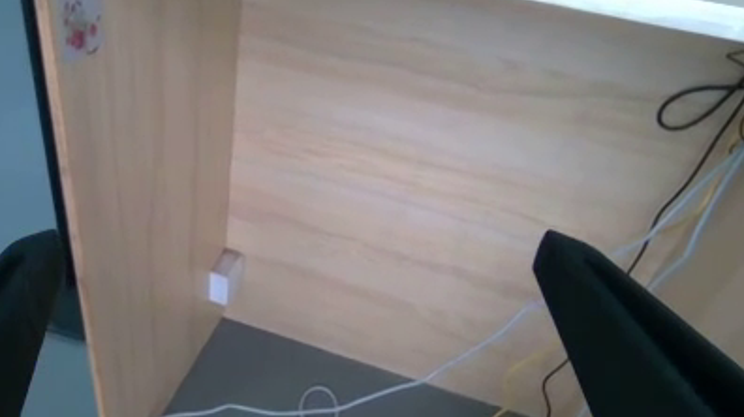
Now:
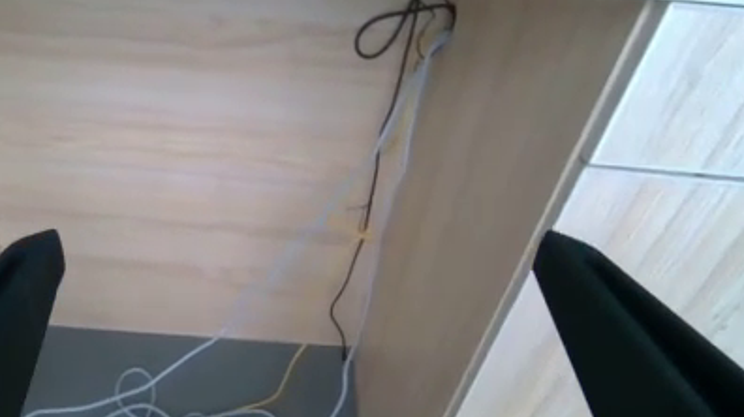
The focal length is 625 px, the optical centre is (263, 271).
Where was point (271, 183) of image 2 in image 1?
[516, 237]
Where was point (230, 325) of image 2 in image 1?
[422, 367]
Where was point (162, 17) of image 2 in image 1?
[457, 56]
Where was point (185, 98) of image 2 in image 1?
[453, 137]
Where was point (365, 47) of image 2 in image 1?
[669, 118]
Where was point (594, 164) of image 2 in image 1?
out of view
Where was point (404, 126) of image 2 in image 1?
[692, 208]
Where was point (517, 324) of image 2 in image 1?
out of view
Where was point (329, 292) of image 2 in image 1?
[542, 359]
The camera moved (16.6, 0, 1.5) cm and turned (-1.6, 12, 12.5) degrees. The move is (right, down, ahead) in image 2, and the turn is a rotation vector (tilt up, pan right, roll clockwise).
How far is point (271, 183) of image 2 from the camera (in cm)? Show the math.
Same point in image 1: (516, 237)
Lens distortion: small
Without the rotation = (516, 237) rotated by (1.6, -12, -12.5) degrees = (361, 185)
Parallax in x = 361 - 271 = 90 px
Pixels from centre = 361 - 263 = 98 px
Depth = (focal length * move right - pixels from centre * move ahead) / parallax = (625 * 16.6 - 98 * 1.5) / 90 = (10375 - 147) / 90 = 10228 / 90 = 113.6 cm
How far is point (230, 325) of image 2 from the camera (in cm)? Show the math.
Same point in image 1: (422, 367)
Lens distortion: small
Without the rotation = (422, 367) rotated by (1.6, -12, -12.5) degrees = (303, 325)
Parallax in x = 303 - 230 = 73 px
Pixels from centre = 303 - 263 = 40 px
Depth = (focal length * move right - pixels from centre * move ahead) / parallax = (625 * 16.6 - 40 * 1.5) / 73 = (10375 - 60) / 73 = 10315 / 73 = 141.3 cm
